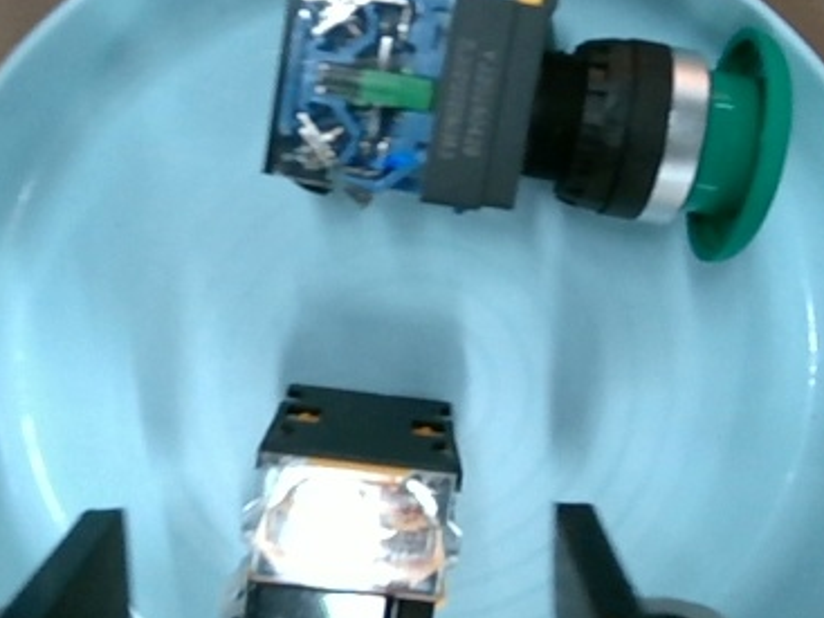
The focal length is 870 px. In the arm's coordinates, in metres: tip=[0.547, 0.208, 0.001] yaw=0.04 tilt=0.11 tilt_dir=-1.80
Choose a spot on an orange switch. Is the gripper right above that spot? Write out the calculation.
Orange switch: pixel (351, 448)
Going straight down, the gripper lands at: (343, 536)
Gap right in the picture: about 0.003 m
Gap up in the picture: about 0.025 m
Picture right, in the arm's axes = (cos(yaw), sin(yaw)) = (cos(0.04), sin(0.04)) = (0.999, 0.040)
Picture up, in the arm's axes = (-sin(yaw), cos(yaw)) = (-0.040, 0.999)
Move = gap right * picture right + gap up * picture up = 0.003 * (0.999, 0.040) + 0.025 * (-0.040, 0.999) = (0.002, 0.025) m
Target = tip + move = (0.547, 0.208) + (0.002, 0.025) = (0.549, 0.233) m
Length of the move = sqrt(0.002^2 + 0.025^2) = 0.025 m
Lined up (within 0.02 m)? 0.025 >= 0.02, so no
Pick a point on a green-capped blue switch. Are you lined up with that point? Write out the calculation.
Green-capped blue switch: pixel (504, 106)
Going straight down, the gripper lands at: (343, 536)
Gap right in the picture: about 0.028 m
Gap up in the picture: about 0.082 m
Picture right, in the arm's axes = (cos(yaw), sin(yaw)) = (cos(0.04), sin(0.04)) = (0.999, 0.040)
Picture up, in the arm's axes = (-sin(yaw), cos(yaw)) = (-0.040, 0.999)
Move = gap right * picture right + gap up * picture up = 0.028 * (0.999, 0.040) + 0.082 * (-0.040, 0.999) = (0.025, 0.083) m
Target = tip + move = (0.547, 0.208) + (0.025, 0.083) = (0.572, 0.291) m
Length of the move = sqrt(0.025^2 + 0.083^2) = 0.087 m
Lined up (within 0.02 m)? 0.087 >= 0.02, so no
